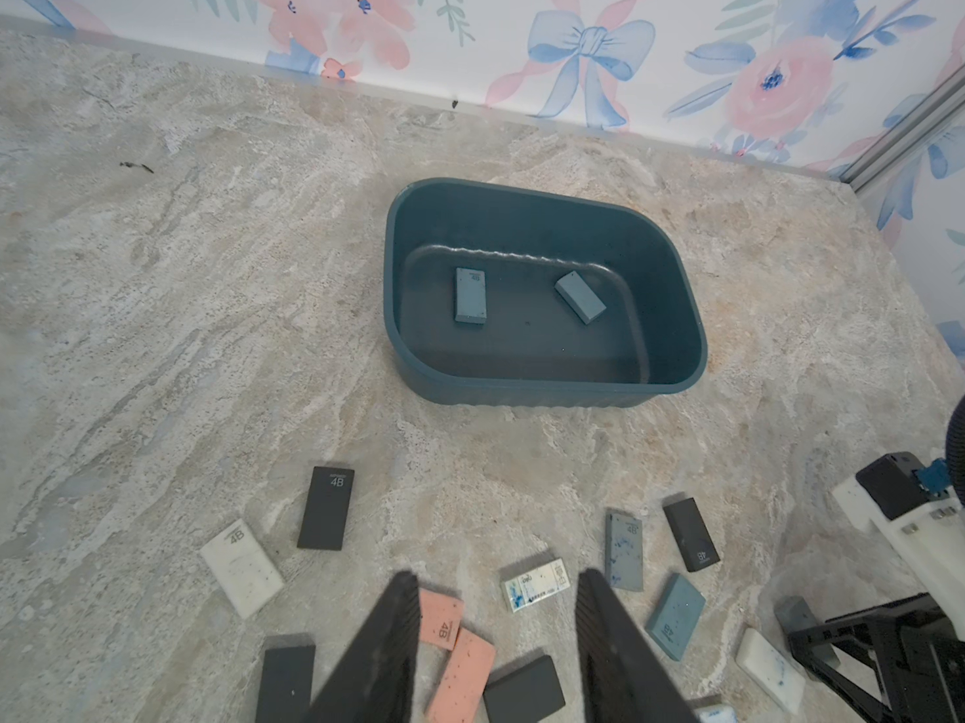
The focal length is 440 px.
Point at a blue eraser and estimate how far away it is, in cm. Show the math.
Position in the image: (586, 303)
Opposite edges: (563, 277), (596, 316)
Size in pixels = sqrt((596 - 563)^2 + (316 - 277)^2) = 51 px
Actual size ≈ 4.5 cm
Depth = focal length * actual size / size in pixels = 440 * 4.5 / 51 = 38.8 cm
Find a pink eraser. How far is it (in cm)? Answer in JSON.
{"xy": [441, 609], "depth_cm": 26.1}
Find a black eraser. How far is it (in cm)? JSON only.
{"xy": [323, 522], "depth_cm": 26.4}
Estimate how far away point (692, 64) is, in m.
0.523
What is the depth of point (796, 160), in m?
0.673
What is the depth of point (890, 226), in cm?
66.5
